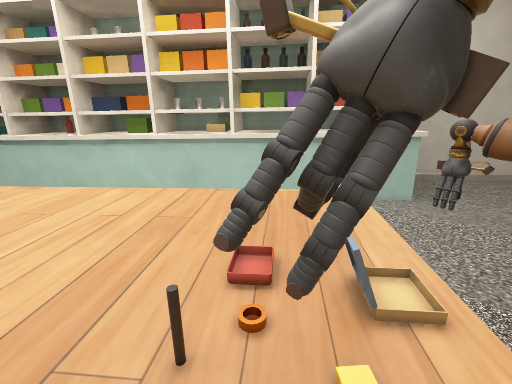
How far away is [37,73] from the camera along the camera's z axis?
395.6 centimetres

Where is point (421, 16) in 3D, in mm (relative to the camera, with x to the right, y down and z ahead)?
(77, -82, 125)

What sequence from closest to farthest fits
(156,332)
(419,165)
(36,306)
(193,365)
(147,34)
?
(193,365) → (156,332) → (36,306) → (147,34) → (419,165)

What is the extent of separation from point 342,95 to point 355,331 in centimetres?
44.2

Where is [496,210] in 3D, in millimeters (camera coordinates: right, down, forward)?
(2834, 218, 3141)

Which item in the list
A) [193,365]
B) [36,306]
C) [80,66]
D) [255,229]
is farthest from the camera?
[80,66]

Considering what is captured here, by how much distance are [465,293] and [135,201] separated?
2.047 m

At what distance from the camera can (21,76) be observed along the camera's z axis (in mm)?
3993

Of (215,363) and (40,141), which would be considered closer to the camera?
(215,363)

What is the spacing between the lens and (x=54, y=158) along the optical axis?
12.874ft

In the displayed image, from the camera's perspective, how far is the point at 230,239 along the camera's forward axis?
5.73 inches

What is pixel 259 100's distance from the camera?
3734mm

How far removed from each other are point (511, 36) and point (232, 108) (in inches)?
174.51

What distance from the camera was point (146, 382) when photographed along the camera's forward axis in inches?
14.80

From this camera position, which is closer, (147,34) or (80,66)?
(147,34)

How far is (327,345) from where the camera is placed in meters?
0.431

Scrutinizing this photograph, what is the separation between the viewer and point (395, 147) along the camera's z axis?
5.36 inches

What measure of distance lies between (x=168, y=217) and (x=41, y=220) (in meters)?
0.468

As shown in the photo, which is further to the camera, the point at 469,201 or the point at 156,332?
the point at 469,201

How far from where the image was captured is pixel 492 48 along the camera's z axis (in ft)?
13.566

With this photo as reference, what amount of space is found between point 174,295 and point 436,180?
5311 mm

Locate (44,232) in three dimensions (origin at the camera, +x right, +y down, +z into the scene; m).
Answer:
(-0.700, 0.134, 0.882)

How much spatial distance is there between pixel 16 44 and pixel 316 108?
5275 millimetres
